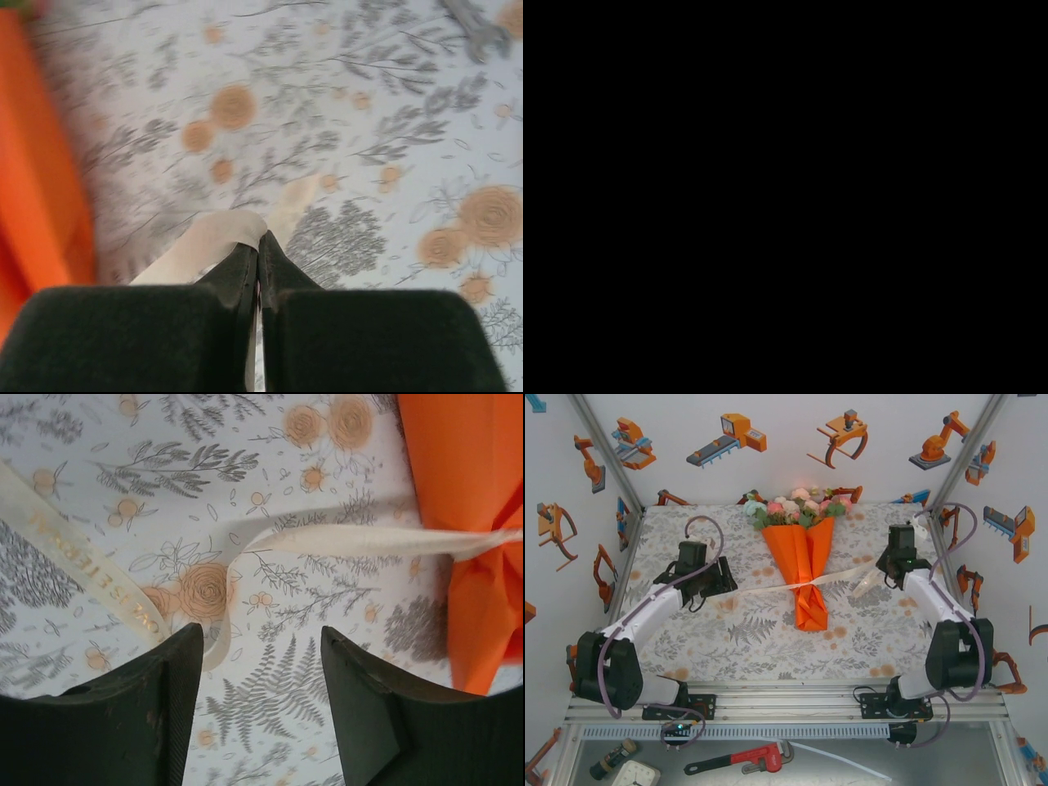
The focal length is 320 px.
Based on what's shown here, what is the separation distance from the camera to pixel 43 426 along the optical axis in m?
0.184

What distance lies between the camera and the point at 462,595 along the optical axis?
27.3 centimetres

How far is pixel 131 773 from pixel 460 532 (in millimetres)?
272

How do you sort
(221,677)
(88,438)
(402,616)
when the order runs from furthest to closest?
1. (402,616)
2. (221,677)
3. (88,438)

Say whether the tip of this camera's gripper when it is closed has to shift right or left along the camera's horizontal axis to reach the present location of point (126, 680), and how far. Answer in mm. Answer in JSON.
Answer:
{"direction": "left", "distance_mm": 35}

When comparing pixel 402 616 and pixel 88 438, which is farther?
pixel 402 616

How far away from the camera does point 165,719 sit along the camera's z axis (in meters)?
0.093

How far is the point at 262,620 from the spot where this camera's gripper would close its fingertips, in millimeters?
108

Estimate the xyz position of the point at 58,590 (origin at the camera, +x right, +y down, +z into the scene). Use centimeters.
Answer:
(-12.8, 0.0, 20.3)

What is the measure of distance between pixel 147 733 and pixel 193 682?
51mm

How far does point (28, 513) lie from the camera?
189 mm

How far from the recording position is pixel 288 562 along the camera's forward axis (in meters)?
0.255

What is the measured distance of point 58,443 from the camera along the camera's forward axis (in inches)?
7.39

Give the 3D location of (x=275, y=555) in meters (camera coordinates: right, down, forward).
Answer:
(0.013, -0.027, 0.250)

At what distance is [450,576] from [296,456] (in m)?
0.203

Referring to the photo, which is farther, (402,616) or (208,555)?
(402,616)

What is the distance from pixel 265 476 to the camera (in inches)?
9.24

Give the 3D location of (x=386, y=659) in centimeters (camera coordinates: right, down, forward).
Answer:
(12.5, 6.8, 31.3)

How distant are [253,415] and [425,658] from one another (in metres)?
0.286

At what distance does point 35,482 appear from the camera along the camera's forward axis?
188 millimetres

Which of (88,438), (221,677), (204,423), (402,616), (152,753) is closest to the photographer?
(152,753)

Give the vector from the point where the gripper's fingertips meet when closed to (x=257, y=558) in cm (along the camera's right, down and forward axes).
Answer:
(-0.2, -4.3, 9.6)

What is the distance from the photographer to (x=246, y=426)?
0.223 metres

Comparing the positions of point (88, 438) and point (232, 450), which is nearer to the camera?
point (88, 438)

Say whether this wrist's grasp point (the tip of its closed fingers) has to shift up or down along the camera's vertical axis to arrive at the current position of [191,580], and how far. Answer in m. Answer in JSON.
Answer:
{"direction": "up", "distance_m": 0.026}

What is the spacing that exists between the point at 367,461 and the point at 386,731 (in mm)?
243

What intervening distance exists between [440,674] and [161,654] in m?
0.340
